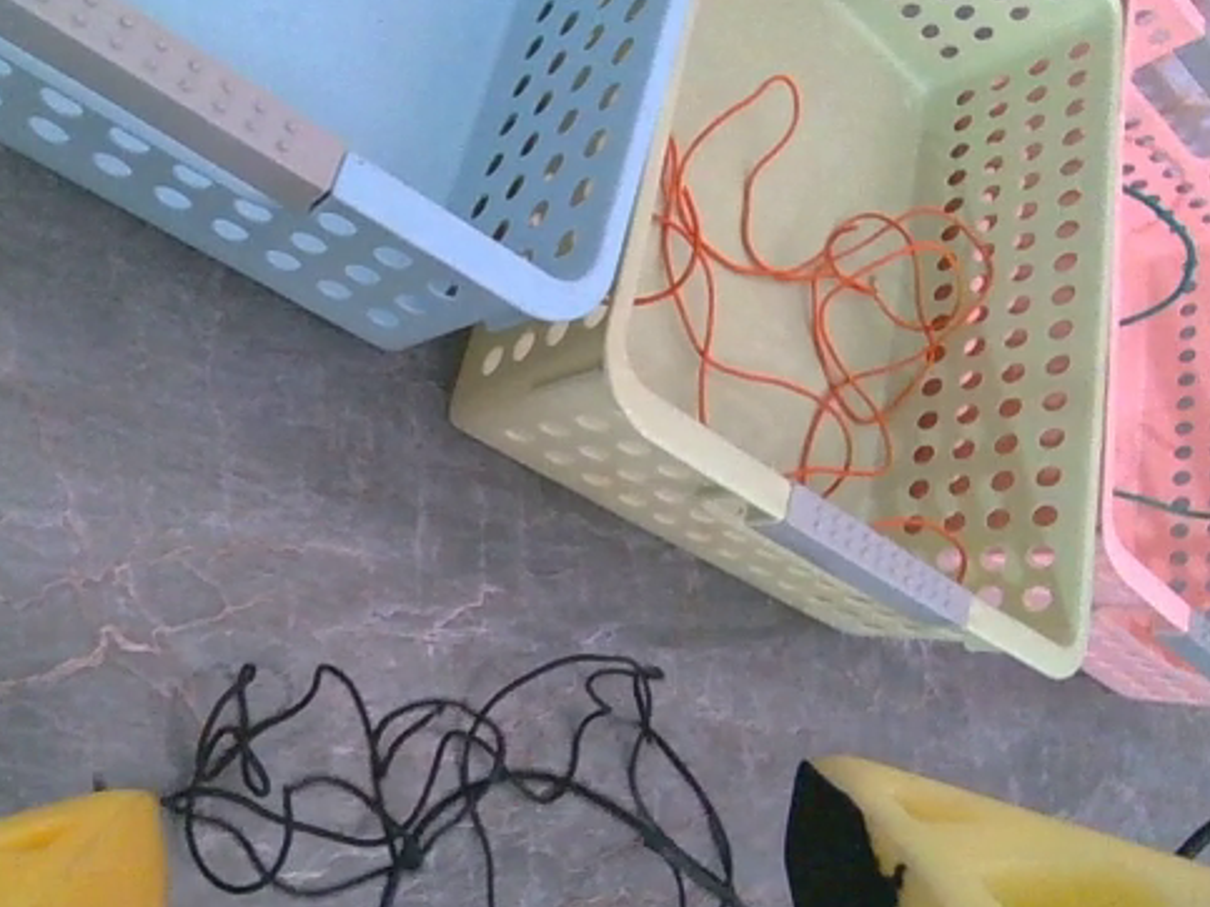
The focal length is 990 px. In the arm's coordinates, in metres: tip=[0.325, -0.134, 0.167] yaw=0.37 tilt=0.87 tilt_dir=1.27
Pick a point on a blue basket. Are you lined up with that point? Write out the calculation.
Blue basket: pixel (499, 196)
Spot straight below the gripper: (71, 719)
Error right in the image ≈ 0.095 m
Error up in the image ≈ 0.134 m
Image right, in the arm's axes = (cos(yaw), sin(yaw)) = (cos(0.37), sin(0.37)) = (0.932, 0.362)
Image up, in the arm's axes = (-sin(yaw), cos(yaw)) = (-0.362, 0.932)
Move = error right · image right + error up · image up = 0.095 · (0.932, 0.362) + 0.134 · (-0.362, 0.932) = (0.040, 0.159) m
New position = tip + move = (0.325, -0.134) + (0.040, 0.159) = (0.365, 0.025) m
Distance to move = √(0.040² + 0.159²) = 0.164 m
Lined up (within 0.02 m)? 0.164 ≥ 0.02, so no
